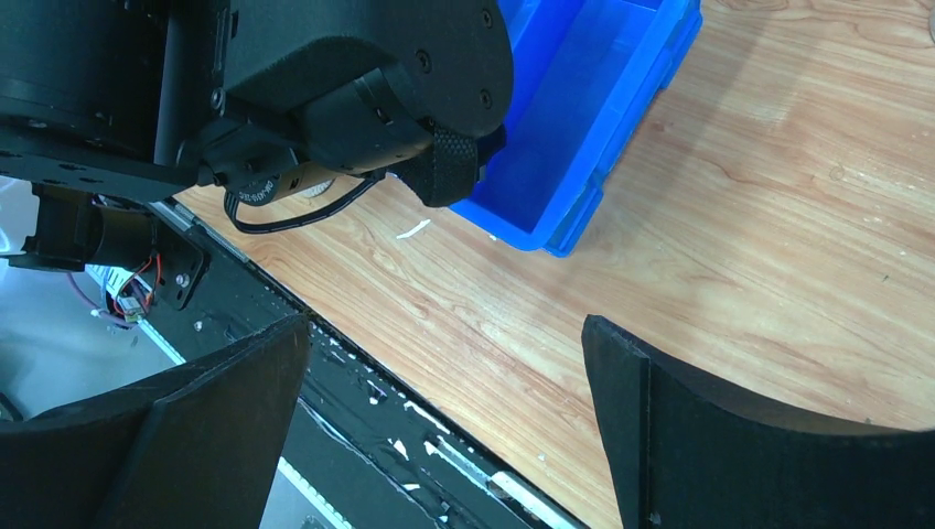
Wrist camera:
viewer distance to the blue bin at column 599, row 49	34.6 centimetres.
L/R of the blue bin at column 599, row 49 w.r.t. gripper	Right.
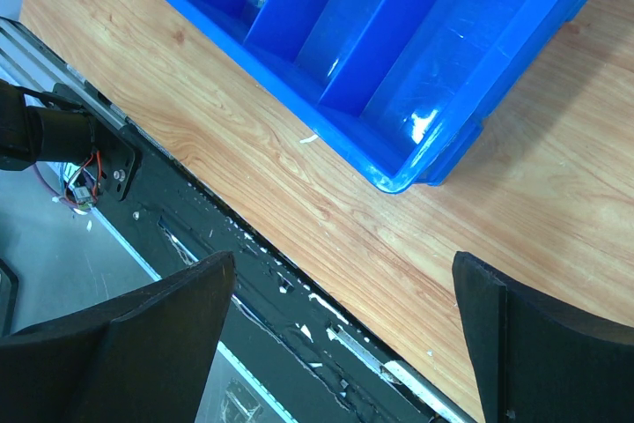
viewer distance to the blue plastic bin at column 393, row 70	29.0 centimetres.
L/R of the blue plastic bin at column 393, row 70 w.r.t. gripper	Right.
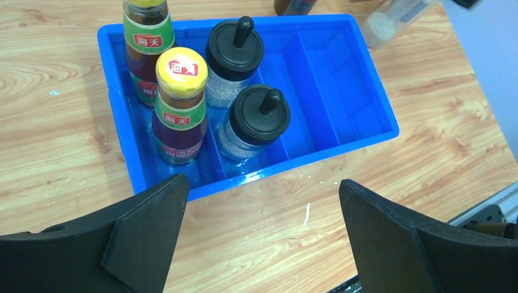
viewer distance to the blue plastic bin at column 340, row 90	44.6 centimetres.
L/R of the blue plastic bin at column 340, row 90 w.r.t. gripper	Right.
